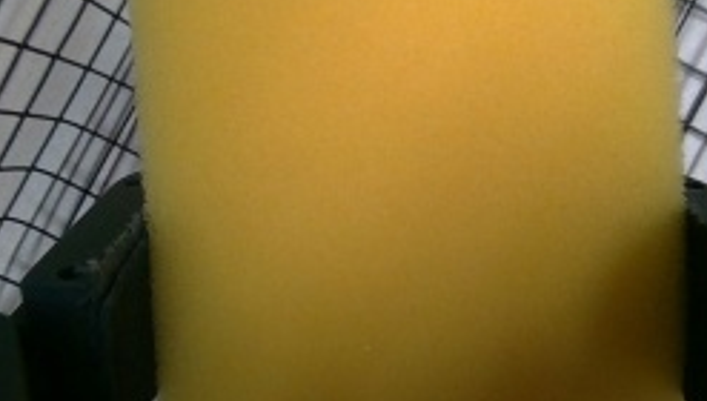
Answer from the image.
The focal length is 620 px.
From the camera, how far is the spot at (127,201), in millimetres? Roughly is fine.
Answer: 84 millimeters.
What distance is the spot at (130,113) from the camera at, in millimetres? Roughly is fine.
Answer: 141 millimeters.
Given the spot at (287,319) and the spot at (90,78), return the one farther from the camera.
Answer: The spot at (90,78).
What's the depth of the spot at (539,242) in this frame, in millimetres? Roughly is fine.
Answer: 75 millimeters.
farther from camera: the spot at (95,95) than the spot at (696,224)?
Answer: Yep.
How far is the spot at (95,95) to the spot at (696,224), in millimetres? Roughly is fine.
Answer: 122 millimeters.
